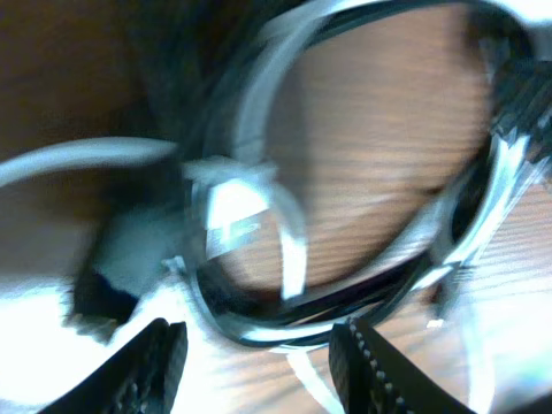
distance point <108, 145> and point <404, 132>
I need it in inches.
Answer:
3.4 inches.
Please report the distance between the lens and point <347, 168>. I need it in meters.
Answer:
0.113 meters.
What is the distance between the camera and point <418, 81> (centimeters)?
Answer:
10.9 centimeters.
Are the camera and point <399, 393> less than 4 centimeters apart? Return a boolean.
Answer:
False
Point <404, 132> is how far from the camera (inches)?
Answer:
4.6 inches.
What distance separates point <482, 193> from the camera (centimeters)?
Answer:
15.5 centimeters.
